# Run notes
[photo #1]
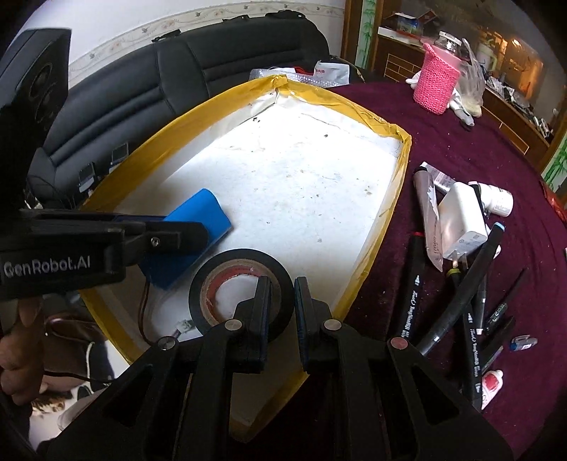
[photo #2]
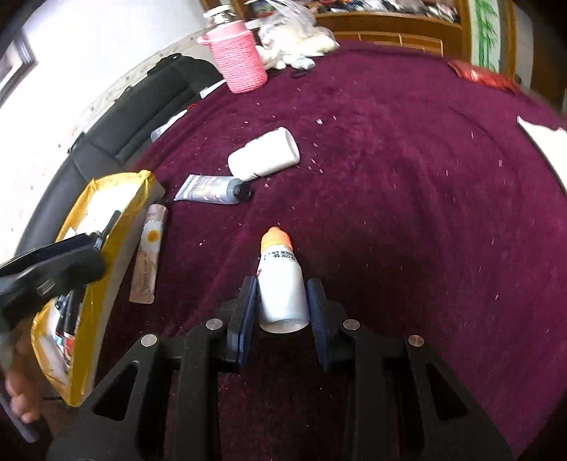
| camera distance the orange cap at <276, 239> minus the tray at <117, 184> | -11.4 cm. |
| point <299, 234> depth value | 15.8 cm. |
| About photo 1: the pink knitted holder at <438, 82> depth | 25.7 cm. |
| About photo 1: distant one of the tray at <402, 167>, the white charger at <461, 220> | The tray. |
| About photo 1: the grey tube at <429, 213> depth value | 16.0 cm. |
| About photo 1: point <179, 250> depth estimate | 11.5 cm. |
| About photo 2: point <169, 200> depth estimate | 23.2 cm. |
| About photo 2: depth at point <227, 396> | 10.9 cm. |
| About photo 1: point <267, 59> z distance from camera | 87.5 cm. |
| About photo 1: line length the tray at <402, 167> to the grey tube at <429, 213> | 4.7 cm. |
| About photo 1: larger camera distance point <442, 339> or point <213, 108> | Point <213, 108>. |
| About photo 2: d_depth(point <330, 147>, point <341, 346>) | 12.8 cm. |
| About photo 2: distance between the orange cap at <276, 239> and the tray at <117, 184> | 27.4 cm. |
